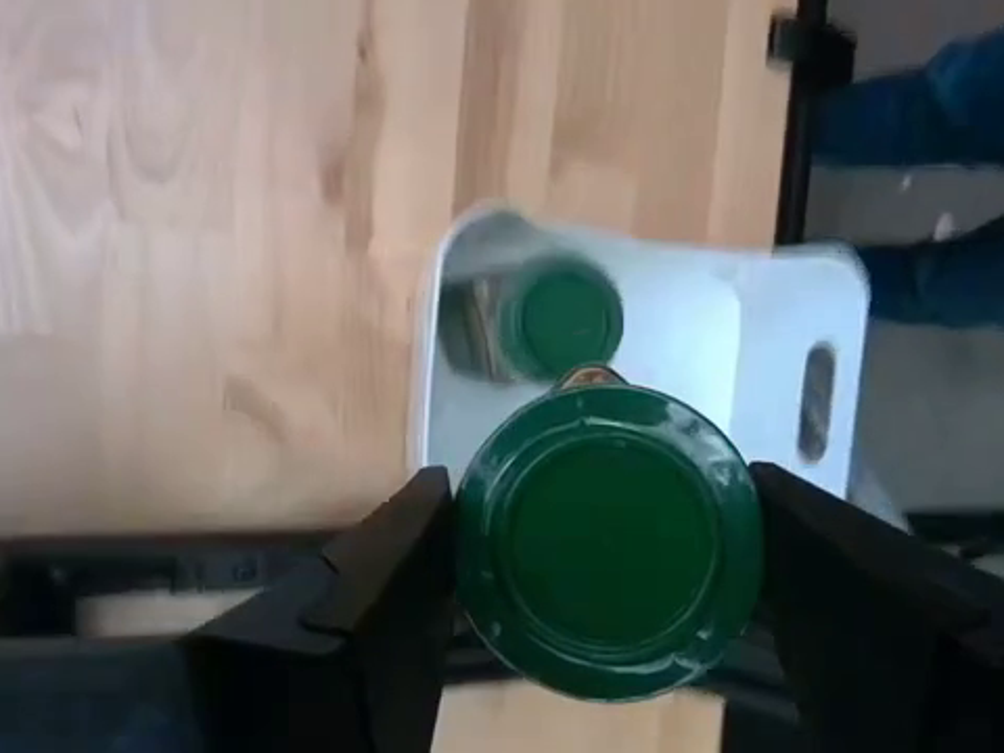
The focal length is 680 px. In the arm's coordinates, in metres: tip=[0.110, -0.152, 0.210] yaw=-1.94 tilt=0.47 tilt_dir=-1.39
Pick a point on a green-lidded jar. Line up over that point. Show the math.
Green-lidded jar: pixel (605, 540)
Going straight down, the gripper lands at: (591, 501)
Error right in the picture ≈ -0.008 m, after correcting for the viewing angle (in raw pixels, the point is right of the landing spot)
Error up in the picture ≈ 0.000 m
Picture right, in the arm's axes = (cos(yaw), sin(yaw)) = (cos(-1.94), sin(-1.94)) = (-0.361, -0.933)
Picture up, in the arm's axes = (-sin(yaw), cos(yaw)) = (0.933, -0.361)
Move = error right · picture right + error up · picture up = -0.008 · (-0.361, -0.933) + 0.000 · (0.933, -0.361) = (0.003, 0.007) m
New position = tip + move = (0.110, -0.152) + (0.003, 0.007) = (0.113, -0.145) m
Distance to move = √(0.003² + 0.007²) = 0.008 m
Lined up to begin with (within 0.02 m)? 0.008 < 0.02, so yes
